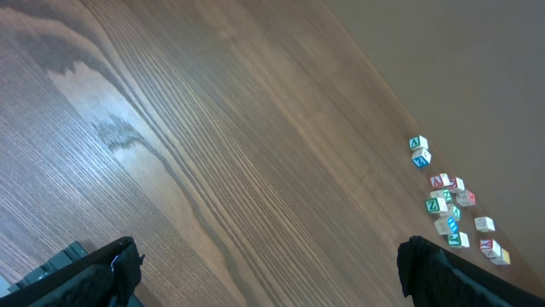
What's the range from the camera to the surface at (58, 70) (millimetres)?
Roughly 344 millimetres

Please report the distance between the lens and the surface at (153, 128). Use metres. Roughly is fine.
Roughly 0.38 metres

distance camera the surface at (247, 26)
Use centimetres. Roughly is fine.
Roughly 55 centimetres

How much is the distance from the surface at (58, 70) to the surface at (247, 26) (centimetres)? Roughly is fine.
Roughly 33 centimetres

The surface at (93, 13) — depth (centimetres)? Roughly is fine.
Roughly 39 centimetres

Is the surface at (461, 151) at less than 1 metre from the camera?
Yes

